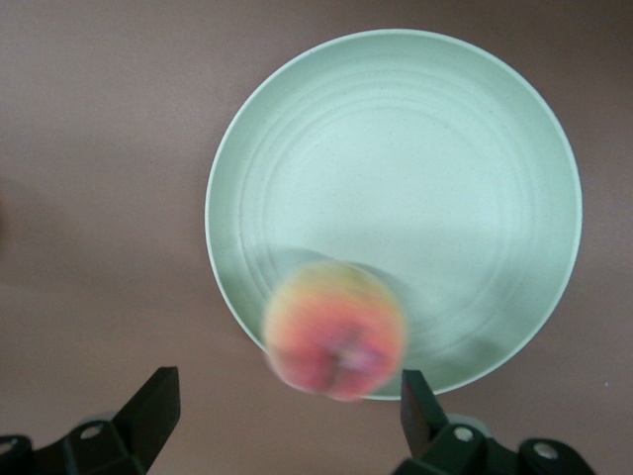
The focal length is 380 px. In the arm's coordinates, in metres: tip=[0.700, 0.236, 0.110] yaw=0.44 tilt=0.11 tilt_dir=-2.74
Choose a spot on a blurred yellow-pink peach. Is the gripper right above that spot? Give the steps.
Blurred yellow-pink peach: pixel (334, 329)
Spot straight below the gripper: (309, 333)
Error right in the picture ≈ 0.014 m
Error up in the picture ≈ 0.002 m
Picture right, in the arm's axes = (cos(yaw), sin(yaw)) = (cos(0.44), sin(0.44)) = (0.905, 0.426)
Picture up, in the arm's axes = (-sin(yaw), cos(yaw)) = (-0.426, 0.905)
Move = error right * picture right + error up * picture up = 0.014 * (0.905, 0.426) + 0.002 * (-0.426, 0.905) = (0.012, 0.008) m
New position = tip + move = (0.700, 0.236) + (0.012, 0.008) = (0.712, 0.244) m
Length of the move = sqrt(0.012^2 + 0.008^2) = 0.014 m
Lined up (within 0.02 m)? 0.014 < 0.02, so yes
